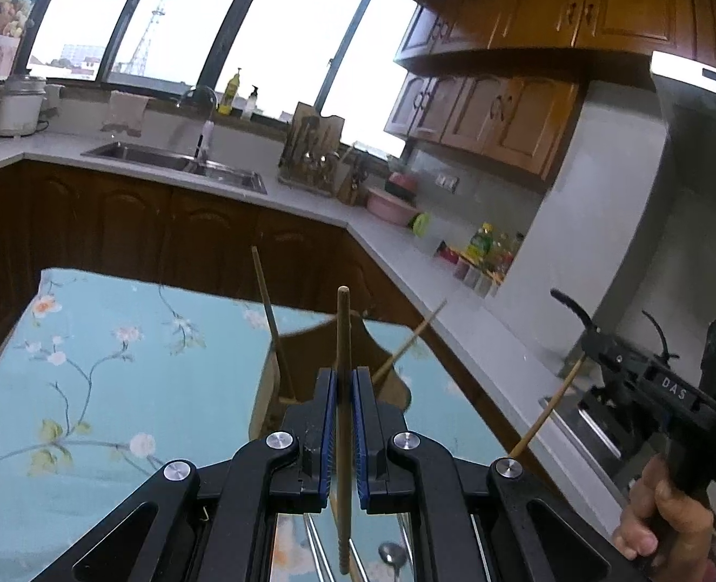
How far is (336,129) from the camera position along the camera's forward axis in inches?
61.57

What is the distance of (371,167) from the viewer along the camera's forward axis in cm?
178.5

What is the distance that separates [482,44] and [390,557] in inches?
58.61

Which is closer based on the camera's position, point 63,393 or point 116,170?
point 63,393

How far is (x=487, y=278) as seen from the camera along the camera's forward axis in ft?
3.650

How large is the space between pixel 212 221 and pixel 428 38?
4.471 feet

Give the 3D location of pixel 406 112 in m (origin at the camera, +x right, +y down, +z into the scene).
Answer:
(0.273, -0.962, 1.613)

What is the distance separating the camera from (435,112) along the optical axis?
1.393 metres

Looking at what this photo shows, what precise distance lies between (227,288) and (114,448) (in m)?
1.116

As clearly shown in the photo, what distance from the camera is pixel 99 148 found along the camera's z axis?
1.010 m

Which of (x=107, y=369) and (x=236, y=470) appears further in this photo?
(x=107, y=369)

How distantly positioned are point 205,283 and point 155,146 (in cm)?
81.5

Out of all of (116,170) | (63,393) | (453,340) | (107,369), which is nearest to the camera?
(63,393)

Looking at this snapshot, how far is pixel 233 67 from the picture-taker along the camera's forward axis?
143.4cm

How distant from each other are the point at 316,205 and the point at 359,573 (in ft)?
4.502

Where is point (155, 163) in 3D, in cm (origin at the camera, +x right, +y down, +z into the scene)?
(-85.9, -55.1, 116.6)

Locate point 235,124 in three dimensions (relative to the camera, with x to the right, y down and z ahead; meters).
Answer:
(-0.613, -0.849, 1.464)

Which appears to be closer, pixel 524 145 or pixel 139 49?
pixel 524 145

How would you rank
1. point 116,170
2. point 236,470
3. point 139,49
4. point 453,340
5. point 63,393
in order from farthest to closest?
point 139,49, point 116,170, point 453,340, point 63,393, point 236,470

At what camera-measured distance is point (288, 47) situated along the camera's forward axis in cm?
148.9

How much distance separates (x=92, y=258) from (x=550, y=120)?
5.678ft

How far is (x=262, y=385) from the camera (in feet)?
1.062

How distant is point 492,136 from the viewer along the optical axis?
1055mm
